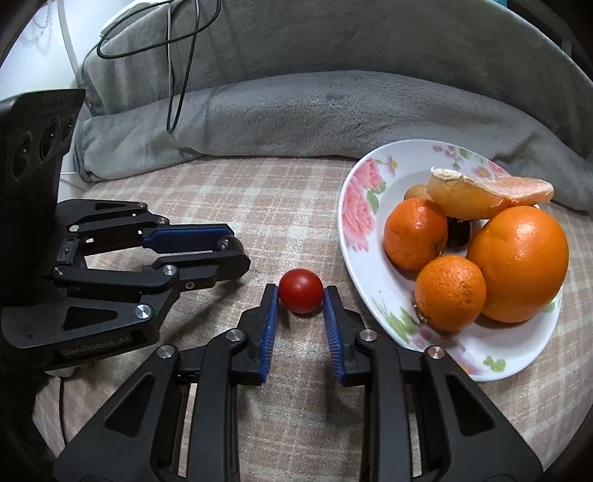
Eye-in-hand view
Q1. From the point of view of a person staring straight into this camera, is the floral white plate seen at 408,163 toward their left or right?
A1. left

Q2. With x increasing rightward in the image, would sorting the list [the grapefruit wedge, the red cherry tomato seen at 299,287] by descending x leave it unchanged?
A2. yes

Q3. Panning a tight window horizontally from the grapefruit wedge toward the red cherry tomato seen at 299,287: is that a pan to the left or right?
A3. left

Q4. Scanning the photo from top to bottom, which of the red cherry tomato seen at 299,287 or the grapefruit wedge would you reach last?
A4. the red cherry tomato

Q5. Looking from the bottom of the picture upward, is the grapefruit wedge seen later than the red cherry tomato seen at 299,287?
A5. yes

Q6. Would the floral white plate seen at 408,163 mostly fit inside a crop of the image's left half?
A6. no

